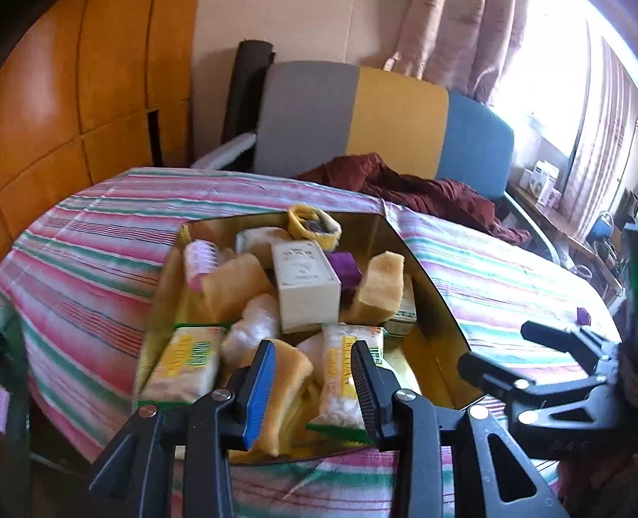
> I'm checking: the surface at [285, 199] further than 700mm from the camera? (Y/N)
N.
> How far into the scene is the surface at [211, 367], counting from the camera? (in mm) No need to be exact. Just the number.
166
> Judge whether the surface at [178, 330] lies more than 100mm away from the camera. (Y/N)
Y.
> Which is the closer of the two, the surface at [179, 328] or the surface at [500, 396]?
surface at [500, 396]
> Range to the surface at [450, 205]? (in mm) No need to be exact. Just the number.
576
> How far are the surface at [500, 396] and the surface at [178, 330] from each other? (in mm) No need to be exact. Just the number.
256
